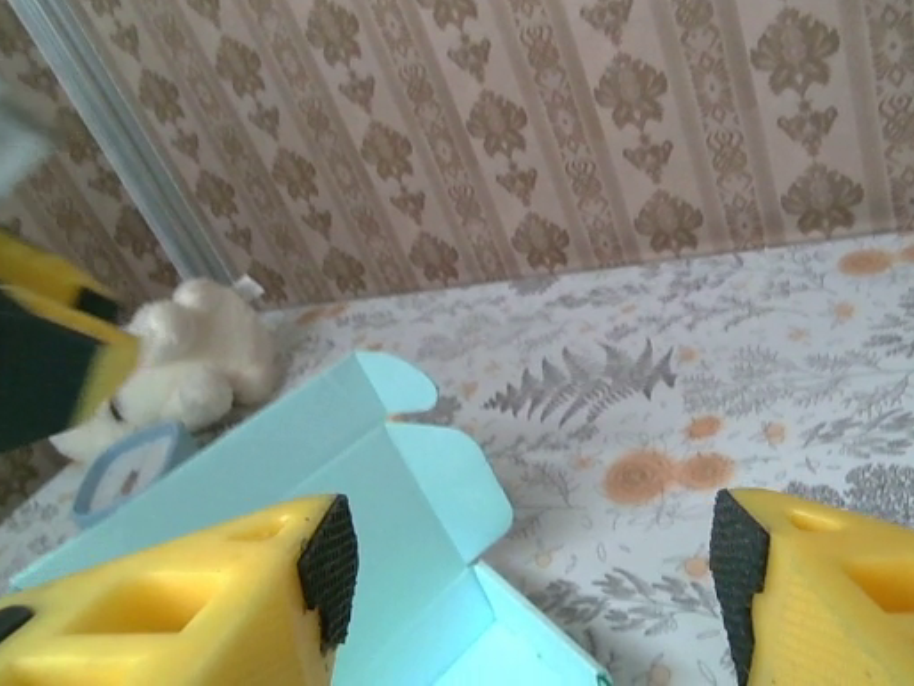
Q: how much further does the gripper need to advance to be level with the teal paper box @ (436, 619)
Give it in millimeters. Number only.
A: 169
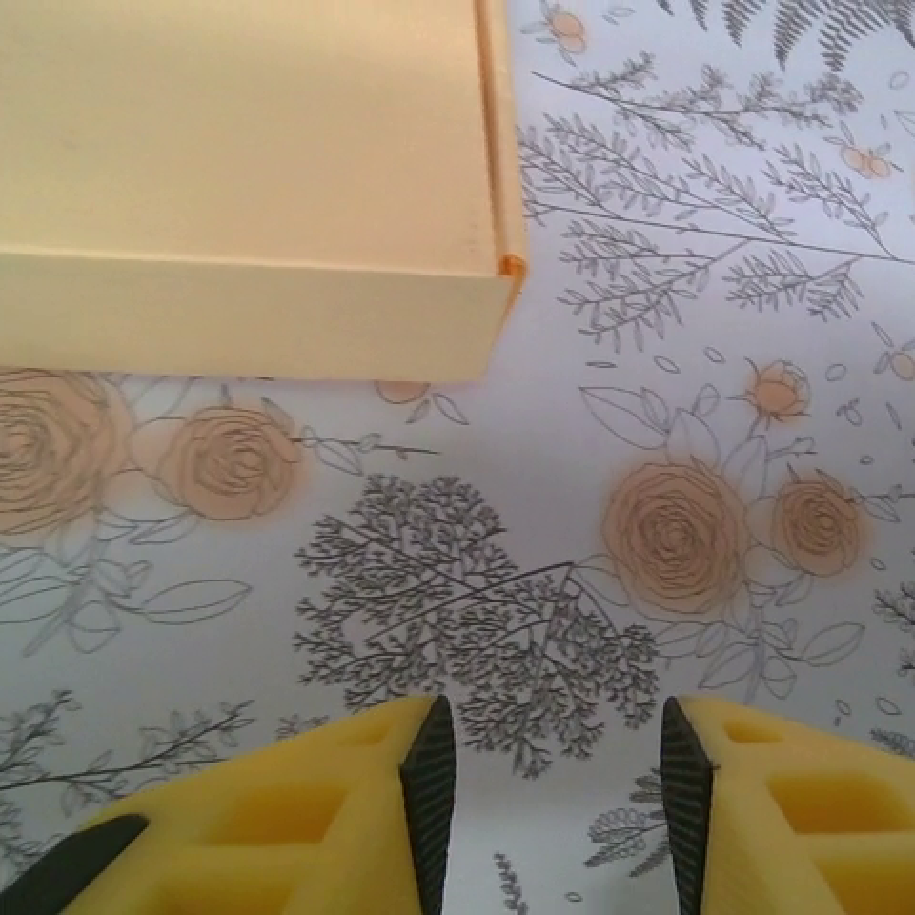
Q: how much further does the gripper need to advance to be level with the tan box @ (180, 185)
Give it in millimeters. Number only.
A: 73
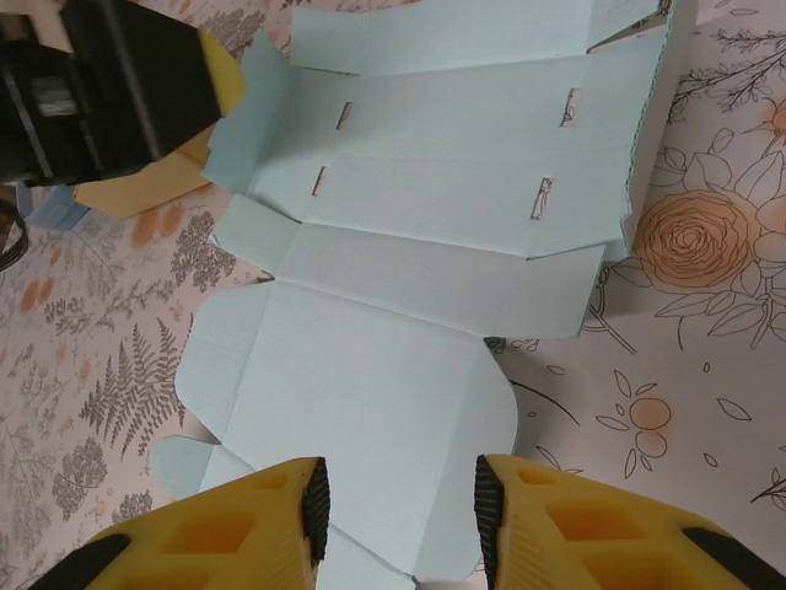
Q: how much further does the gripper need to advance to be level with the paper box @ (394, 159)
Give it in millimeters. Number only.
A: 207
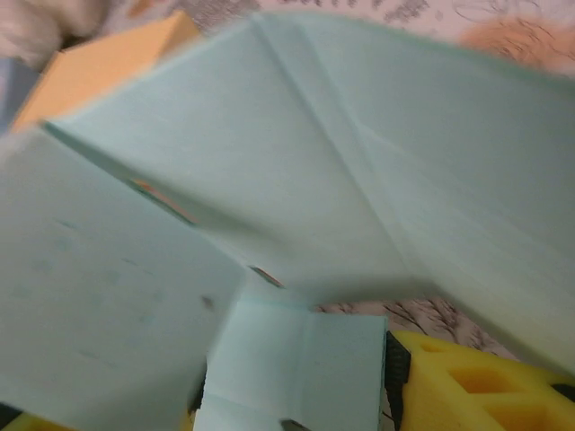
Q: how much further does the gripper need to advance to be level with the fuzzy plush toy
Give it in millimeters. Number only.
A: 311
